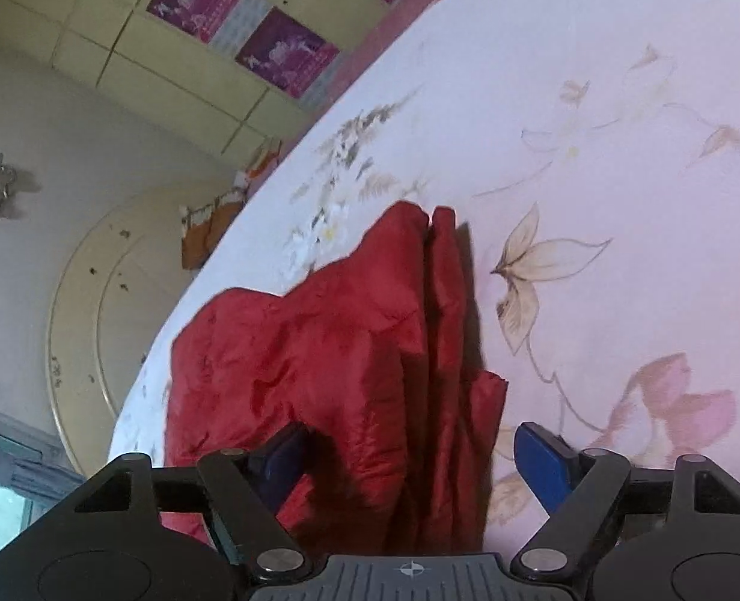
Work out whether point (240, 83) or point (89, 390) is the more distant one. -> point (240, 83)
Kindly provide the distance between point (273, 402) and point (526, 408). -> 3.5 inches
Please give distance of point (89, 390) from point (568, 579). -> 65.3 inches
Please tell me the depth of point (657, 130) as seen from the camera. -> 6.0 inches
